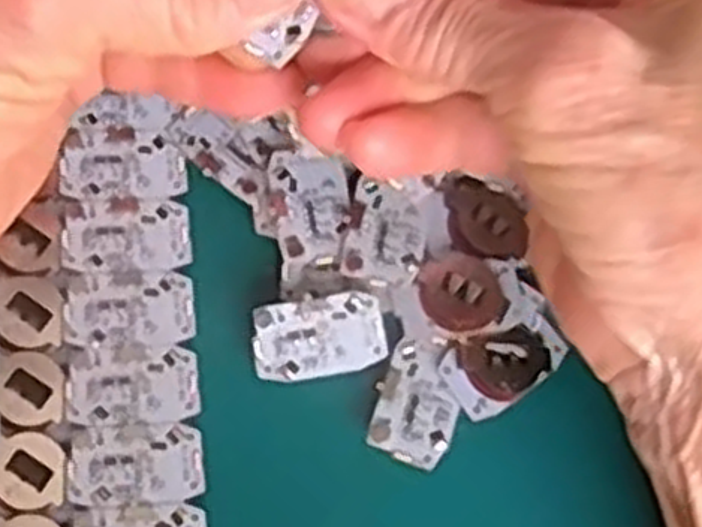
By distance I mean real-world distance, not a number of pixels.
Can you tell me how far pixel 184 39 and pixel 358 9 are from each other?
0.034 meters

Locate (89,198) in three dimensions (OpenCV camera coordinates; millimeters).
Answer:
(-63, -16, 263)

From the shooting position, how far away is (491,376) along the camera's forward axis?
0.253m

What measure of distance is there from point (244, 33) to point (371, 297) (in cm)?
7.1

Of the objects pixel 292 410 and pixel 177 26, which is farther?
pixel 292 410

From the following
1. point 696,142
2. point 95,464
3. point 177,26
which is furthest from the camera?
point 95,464

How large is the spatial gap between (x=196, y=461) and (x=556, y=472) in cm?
8.1

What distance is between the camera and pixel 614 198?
19.0 cm

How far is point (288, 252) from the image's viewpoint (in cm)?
25.8

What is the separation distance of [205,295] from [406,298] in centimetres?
4.8

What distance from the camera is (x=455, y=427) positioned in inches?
9.95

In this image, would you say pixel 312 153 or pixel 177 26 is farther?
pixel 312 153

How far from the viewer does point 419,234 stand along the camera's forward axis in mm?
256

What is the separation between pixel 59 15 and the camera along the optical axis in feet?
0.635

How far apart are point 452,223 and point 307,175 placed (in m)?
0.036

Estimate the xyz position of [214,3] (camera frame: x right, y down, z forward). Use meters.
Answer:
(-0.026, -0.050, 0.213)

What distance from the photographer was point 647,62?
19.3 cm

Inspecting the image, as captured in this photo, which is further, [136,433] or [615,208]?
[136,433]

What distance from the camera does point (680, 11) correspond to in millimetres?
197

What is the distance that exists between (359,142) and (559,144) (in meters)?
0.040

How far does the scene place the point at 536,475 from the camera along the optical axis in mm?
249

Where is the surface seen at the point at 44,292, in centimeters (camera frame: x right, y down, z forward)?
(-7.2, 0.7, 25.5)

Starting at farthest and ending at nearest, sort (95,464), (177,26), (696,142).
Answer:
(95,464), (177,26), (696,142)
